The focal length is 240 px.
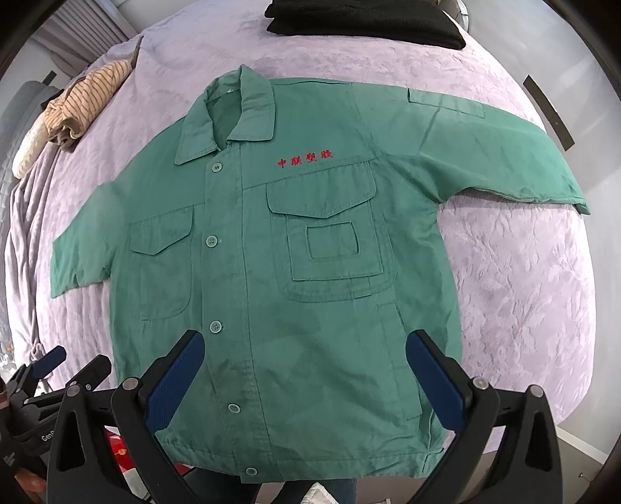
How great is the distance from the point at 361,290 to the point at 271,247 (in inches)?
4.56

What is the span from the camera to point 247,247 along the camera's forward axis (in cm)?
28.6

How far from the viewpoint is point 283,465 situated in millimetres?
230

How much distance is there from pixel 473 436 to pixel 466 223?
269mm

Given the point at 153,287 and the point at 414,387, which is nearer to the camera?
the point at 414,387

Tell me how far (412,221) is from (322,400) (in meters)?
0.234

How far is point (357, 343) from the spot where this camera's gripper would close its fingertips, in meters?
0.141

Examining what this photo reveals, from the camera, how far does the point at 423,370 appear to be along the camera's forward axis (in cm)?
8.9

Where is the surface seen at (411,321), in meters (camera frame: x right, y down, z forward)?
(0.116, 0.062, 0.241)

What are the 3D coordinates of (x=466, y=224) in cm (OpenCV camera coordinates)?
(19.6, -4.9, 24.1)

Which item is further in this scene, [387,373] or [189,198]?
[189,198]

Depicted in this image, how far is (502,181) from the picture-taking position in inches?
8.94

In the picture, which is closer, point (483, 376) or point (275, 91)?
point (483, 376)

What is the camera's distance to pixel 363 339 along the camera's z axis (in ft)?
0.815

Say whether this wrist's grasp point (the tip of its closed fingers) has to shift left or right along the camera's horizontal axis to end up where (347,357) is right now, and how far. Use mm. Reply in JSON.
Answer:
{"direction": "right", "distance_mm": 45}

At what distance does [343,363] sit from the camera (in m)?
0.247

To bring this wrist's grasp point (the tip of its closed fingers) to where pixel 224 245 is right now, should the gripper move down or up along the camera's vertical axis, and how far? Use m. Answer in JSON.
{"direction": "up", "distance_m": 0.060}

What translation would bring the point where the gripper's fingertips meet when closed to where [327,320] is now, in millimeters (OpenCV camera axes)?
(23, 25, 129)

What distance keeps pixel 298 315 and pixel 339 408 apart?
12.1cm

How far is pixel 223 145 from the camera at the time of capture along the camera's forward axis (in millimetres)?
318

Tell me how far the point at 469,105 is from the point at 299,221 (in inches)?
13.08

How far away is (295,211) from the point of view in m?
0.287

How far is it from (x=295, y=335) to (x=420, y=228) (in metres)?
0.191

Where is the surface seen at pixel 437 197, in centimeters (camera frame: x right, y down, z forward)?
(16.2, -8.3, 25.3)

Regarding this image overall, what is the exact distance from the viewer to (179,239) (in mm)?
306
